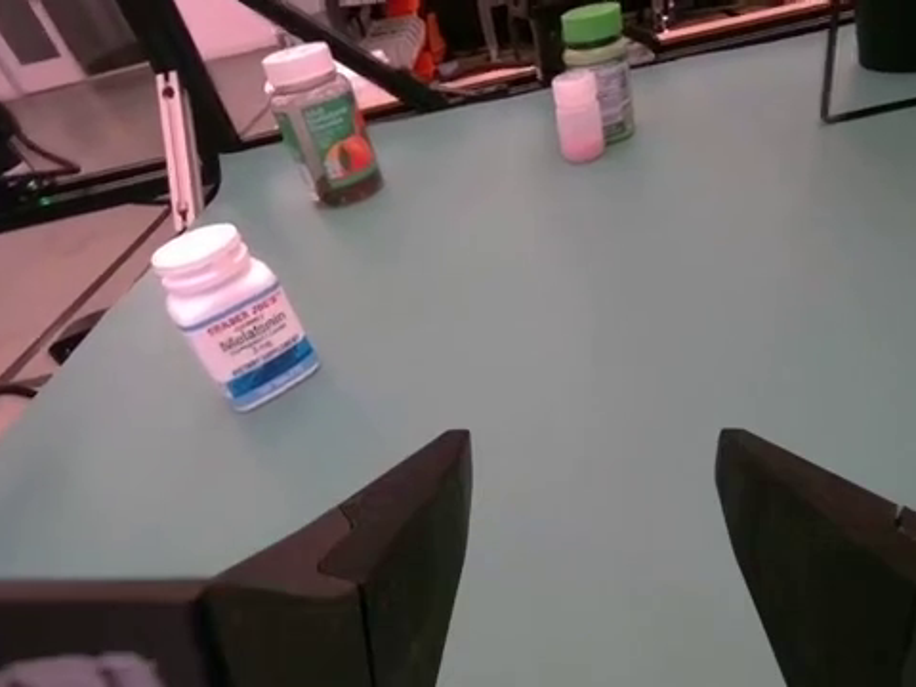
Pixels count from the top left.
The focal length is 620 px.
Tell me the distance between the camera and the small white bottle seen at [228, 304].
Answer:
The depth of the small white bottle seen at [228, 304] is 0.285 metres.
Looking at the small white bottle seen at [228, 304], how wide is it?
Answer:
The small white bottle seen at [228, 304] is approximately 0.048 metres in width.
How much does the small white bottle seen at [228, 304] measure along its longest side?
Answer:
The span of the small white bottle seen at [228, 304] along its longest direction is 0.087 metres.
